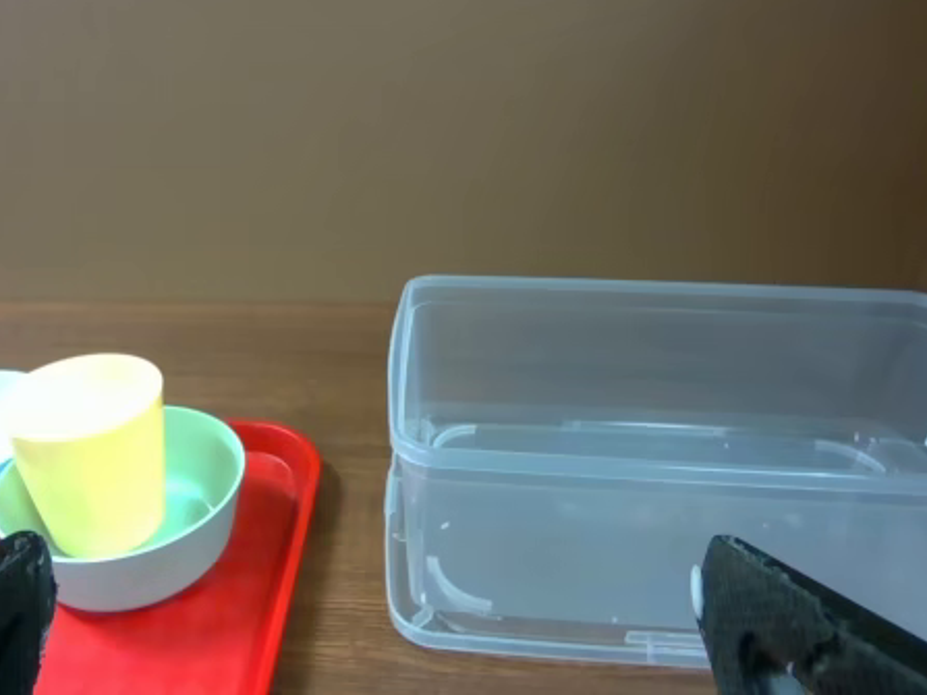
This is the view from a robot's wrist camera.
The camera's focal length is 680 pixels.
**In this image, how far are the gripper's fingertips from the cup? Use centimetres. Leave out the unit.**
25.4

